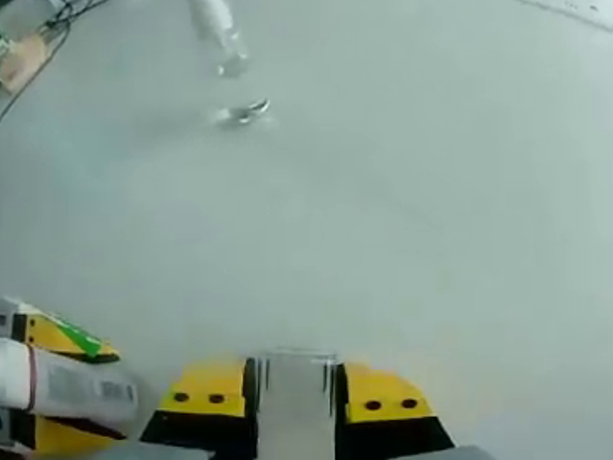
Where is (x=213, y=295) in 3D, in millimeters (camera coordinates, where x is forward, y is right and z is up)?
(188, -50, -36)

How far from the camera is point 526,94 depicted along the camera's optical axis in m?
0.205

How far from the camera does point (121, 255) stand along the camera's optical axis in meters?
0.213

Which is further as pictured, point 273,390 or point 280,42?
point 280,42

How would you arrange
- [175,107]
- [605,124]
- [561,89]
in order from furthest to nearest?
[175,107] > [561,89] > [605,124]

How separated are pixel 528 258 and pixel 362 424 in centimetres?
13.4

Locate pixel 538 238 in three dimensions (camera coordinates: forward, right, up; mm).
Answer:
(161, 124, -7)

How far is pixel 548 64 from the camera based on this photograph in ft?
0.704

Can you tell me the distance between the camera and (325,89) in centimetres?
24.4

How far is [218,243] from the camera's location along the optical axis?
202mm

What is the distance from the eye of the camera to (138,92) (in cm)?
30.1

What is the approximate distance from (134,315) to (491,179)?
224mm

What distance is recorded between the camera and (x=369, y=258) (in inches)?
7.05

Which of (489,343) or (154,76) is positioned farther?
(154,76)

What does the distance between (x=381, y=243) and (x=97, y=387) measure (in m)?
0.158

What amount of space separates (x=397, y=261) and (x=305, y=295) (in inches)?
1.94

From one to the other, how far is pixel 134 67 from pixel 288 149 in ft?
0.801

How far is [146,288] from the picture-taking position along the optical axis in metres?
0.198

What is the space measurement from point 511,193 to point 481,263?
0.048 meters

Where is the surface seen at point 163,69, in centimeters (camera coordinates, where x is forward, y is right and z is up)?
(31.2, -14.6, 16.0)

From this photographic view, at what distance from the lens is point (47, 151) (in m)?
0.299

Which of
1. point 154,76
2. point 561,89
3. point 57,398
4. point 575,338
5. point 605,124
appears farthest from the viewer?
point 154,76

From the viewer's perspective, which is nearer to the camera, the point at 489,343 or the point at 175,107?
the point at 489,343
